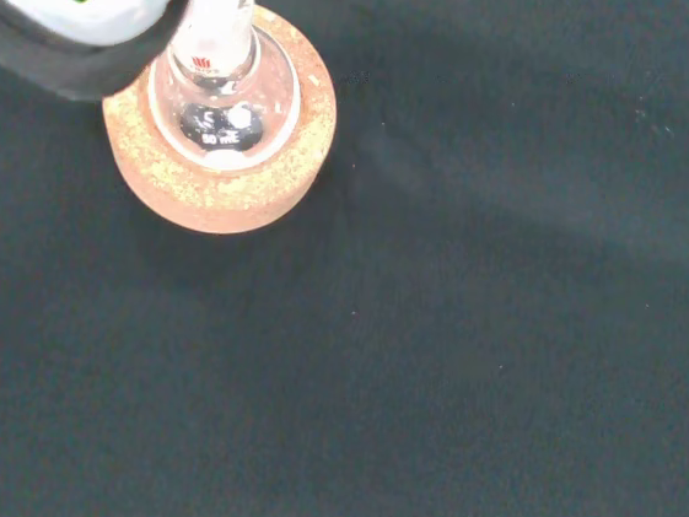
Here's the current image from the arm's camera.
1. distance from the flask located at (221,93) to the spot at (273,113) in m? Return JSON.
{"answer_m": 0.022}
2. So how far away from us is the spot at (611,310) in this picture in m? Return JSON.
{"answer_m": 0.305}
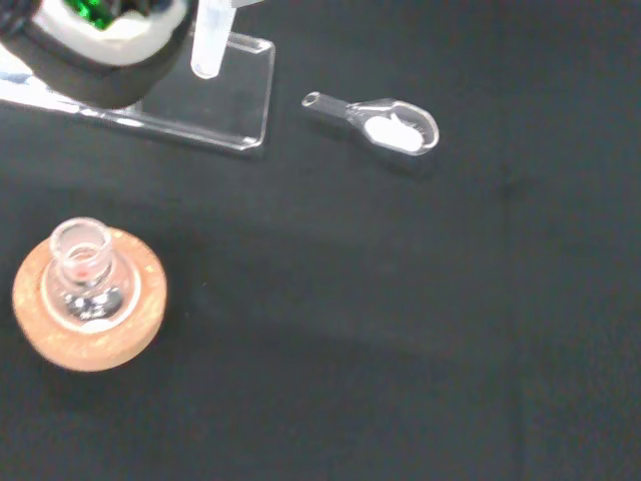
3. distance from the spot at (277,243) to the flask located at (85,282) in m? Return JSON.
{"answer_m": 0.138}
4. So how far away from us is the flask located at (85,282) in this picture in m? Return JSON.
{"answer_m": 0.316}
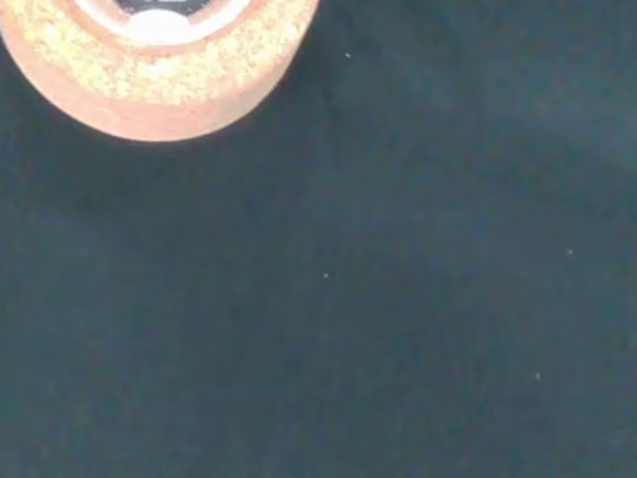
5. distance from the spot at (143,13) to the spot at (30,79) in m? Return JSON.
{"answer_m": 0.038}
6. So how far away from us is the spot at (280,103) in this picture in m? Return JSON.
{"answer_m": 0.278}
